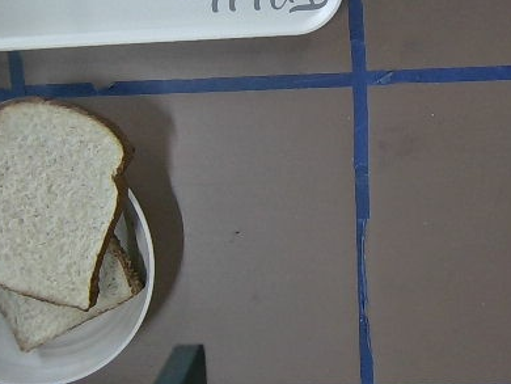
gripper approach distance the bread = 24.4 cm
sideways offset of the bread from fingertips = left 21.6 cm
